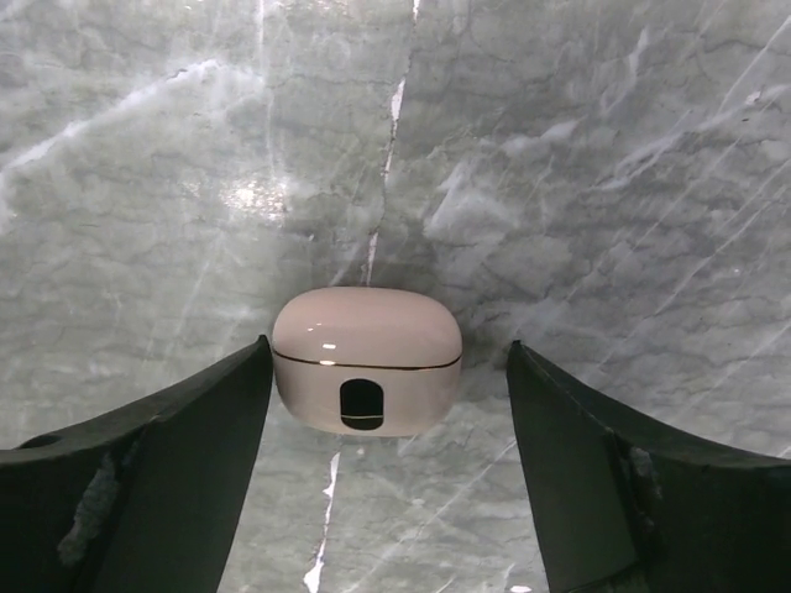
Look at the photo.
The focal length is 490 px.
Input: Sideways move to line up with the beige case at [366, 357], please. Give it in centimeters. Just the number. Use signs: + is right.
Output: -0.5
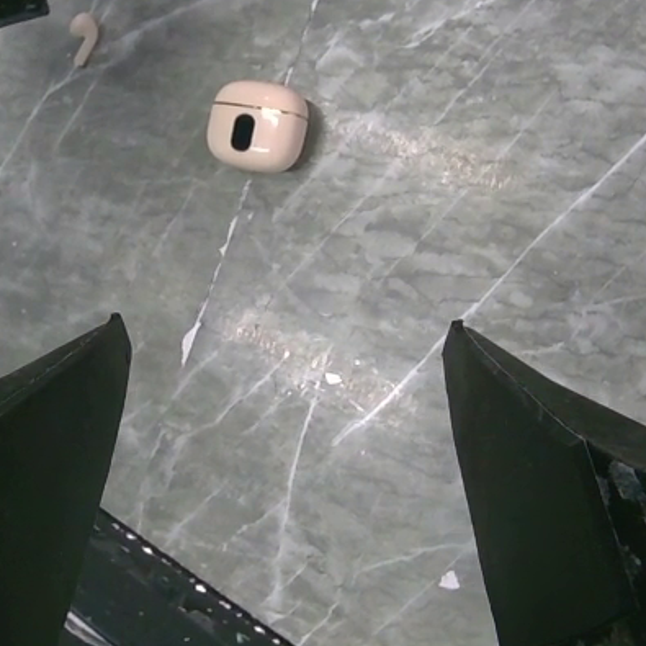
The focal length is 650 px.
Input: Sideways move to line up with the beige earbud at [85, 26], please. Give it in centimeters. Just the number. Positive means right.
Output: -13.2
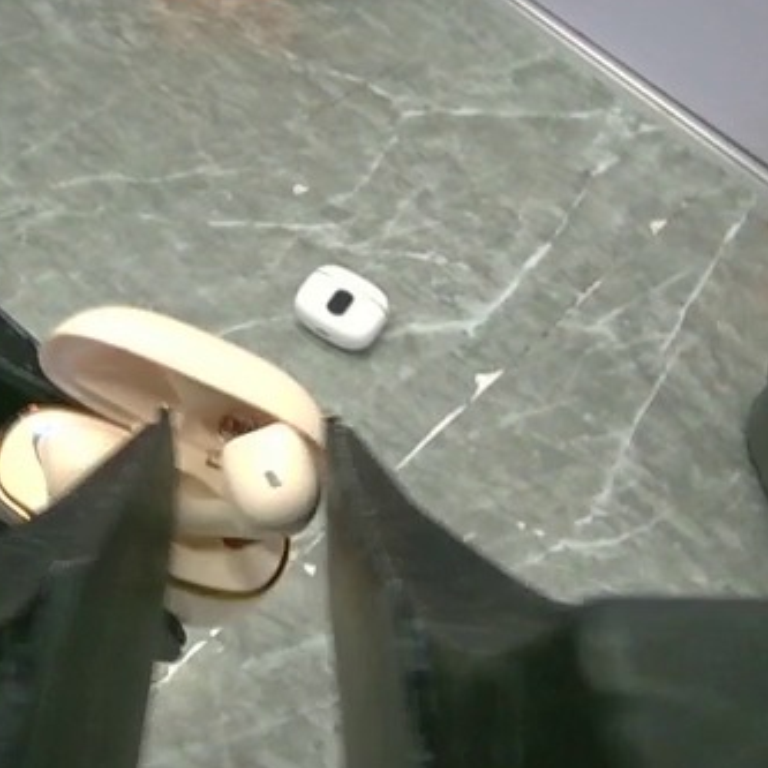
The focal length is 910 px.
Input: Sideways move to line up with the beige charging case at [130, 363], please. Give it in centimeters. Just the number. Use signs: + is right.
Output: -1.9
